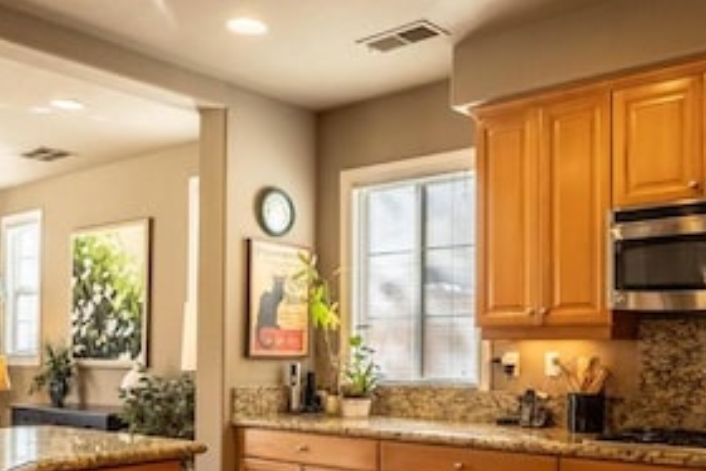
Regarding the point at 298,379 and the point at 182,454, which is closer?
the point at 182,454

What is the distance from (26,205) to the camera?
24.4 ft

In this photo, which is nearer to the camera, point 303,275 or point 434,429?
point 434,429

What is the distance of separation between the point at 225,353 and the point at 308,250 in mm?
846

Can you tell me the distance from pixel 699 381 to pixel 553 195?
0.98m

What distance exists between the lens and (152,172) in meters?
6.25

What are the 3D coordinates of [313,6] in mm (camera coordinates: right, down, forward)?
(-143, -900, 3424)

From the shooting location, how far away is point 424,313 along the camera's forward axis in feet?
14.1

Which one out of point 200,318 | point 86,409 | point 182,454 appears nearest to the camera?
point 182,454

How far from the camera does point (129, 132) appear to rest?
5.72 meters

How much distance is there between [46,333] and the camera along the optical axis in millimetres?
6999

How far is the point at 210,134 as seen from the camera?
440cm

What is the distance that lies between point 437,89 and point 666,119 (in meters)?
1.47

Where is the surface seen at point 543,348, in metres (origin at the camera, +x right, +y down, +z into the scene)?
(0.89, 0.53, 3.69)

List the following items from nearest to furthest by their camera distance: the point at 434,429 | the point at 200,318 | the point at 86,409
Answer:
the point at 434,429 < the point at 200,318 < the point at 86,409

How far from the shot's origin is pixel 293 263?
4.53 meters

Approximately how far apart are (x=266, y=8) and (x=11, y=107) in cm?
240

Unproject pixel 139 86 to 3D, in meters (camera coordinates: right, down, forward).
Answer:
(-0.97, -0.67, 4.01)

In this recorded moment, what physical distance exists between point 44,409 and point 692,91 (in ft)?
16.6

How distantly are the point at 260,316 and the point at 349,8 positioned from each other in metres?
1.66

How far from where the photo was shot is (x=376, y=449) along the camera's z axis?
139 inches

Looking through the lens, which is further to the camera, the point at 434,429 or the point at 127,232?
the point at 127,232

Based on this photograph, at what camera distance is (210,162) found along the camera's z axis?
14.4ft
